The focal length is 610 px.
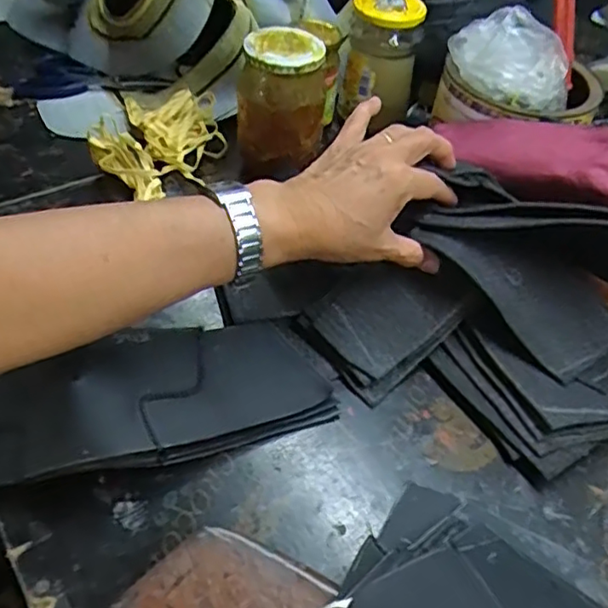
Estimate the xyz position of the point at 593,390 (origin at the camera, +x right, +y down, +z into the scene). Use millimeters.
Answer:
(199, 60, 420)

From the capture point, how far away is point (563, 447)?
1.314ft

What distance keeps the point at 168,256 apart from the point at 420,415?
20.9cm

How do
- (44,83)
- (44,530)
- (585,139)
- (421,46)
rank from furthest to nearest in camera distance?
1. (44,83)
2. (421,46)
3. (585,139)
4. (44,530)

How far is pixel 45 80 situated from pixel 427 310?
484 mm

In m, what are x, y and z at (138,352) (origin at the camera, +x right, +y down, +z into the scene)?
(-0.106, 0.031, 0.392)

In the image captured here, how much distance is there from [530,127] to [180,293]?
32.8 cm

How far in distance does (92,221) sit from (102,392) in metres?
0.102

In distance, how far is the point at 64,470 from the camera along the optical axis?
353 mm

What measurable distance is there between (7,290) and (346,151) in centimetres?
22.9

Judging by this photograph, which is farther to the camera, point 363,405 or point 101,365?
point 363,405

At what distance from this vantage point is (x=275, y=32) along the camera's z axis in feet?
1.678

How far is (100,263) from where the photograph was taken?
1.014ft

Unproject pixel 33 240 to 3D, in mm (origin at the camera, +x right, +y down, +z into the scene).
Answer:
(-133, -31, 300)

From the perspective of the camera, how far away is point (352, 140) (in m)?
0.423

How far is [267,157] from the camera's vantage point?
1.779ft

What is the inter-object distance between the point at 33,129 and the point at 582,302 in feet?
1.822

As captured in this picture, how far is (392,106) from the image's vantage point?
24.75 inches

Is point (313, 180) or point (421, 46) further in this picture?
point (421, 46)

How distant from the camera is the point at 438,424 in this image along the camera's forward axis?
0.426 m

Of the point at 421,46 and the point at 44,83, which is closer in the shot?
the point at 421,46

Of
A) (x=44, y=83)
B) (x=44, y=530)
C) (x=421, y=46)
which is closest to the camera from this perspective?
(x=44, y=530)

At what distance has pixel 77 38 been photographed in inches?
26.35
